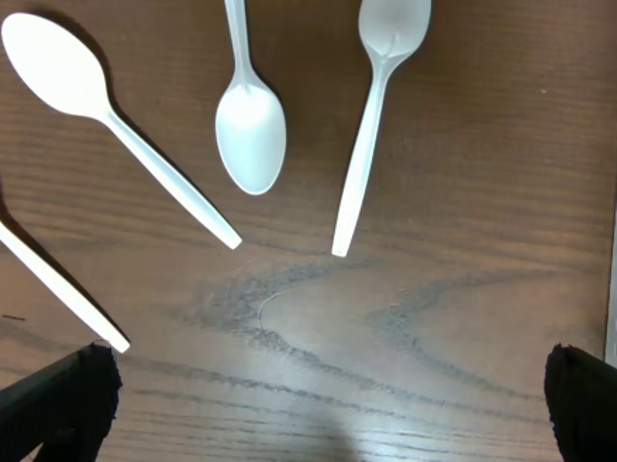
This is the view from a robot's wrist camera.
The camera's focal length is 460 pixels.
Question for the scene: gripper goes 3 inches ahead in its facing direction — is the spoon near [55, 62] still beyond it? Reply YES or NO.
YES

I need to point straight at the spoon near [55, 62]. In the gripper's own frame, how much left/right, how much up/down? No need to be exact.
15 centimeters to the left and 4 centimeters up

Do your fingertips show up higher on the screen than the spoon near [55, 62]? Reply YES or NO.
NO

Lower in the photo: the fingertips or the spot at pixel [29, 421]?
the spot at pixel [29, 421]

